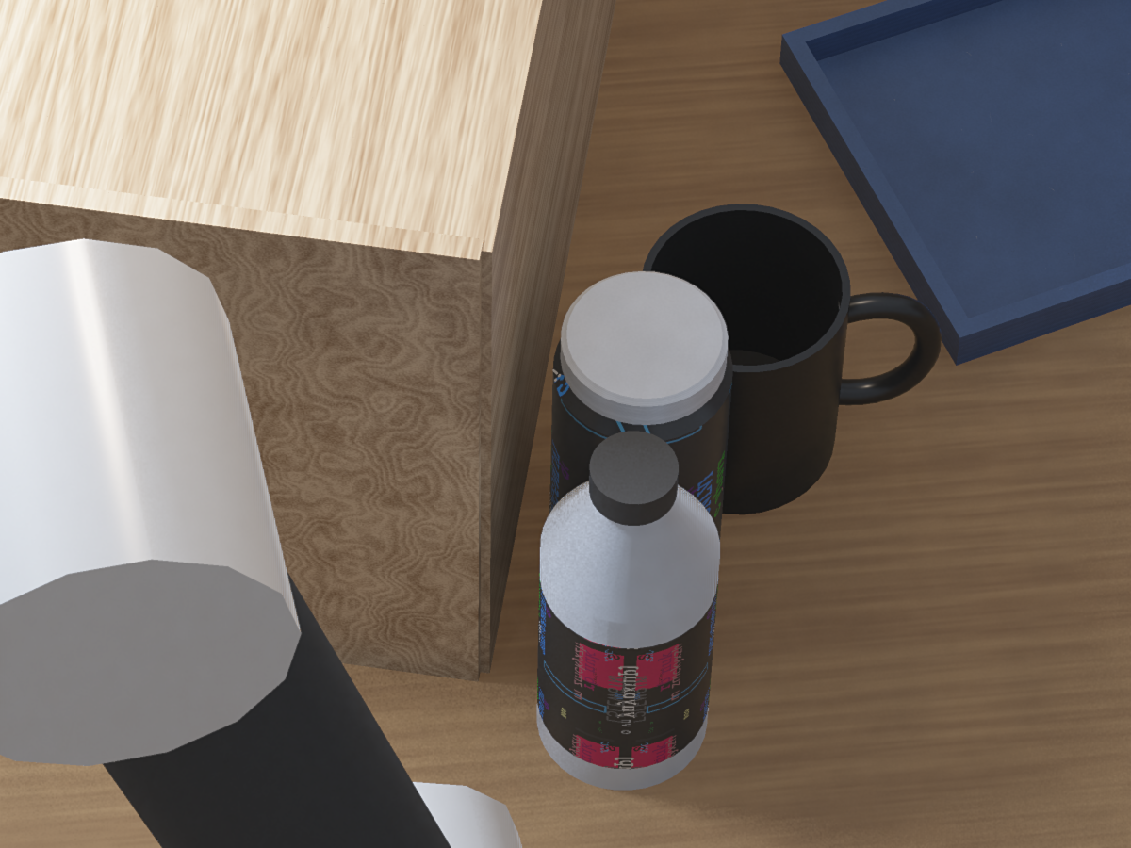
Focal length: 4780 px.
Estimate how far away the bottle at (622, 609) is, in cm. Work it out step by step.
True size ~ 6.1 cm
Endpoints: (539, 607), (716, 613)
Size in pixels = sqrt((716 - 539)**2 + (613 - 607)**2) = 177 px
Depth = focal length * true size / size in pixels = 4780 * 6.1 / 177 = 164.7 cm
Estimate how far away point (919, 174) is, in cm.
188.0
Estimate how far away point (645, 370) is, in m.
1.652
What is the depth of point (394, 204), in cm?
154.8
